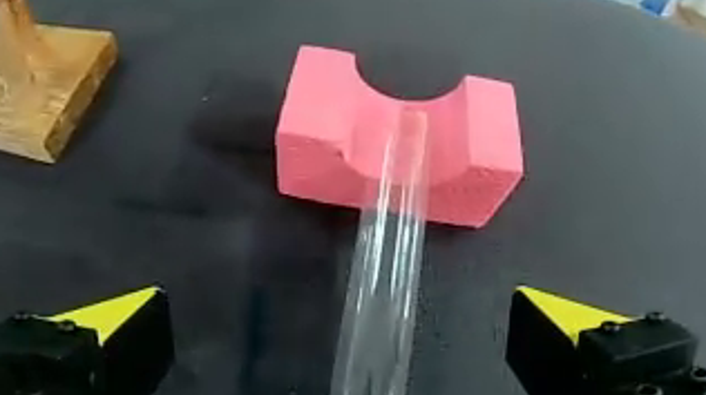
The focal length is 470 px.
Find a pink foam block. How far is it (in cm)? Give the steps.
Pixel: (320, 139)
Endpoints: (280, 117), (522, 162)
Size in pixels = √((522 − 280)² + (162 − 117)²) = 246 px
Physical size ≈ 7.9 cm
Depth = focal length × physical size / size in pixels = 470 × 7.9 / 246 = 15.1 cm
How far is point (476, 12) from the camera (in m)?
0.269
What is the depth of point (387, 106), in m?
0.174
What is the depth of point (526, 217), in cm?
18.3
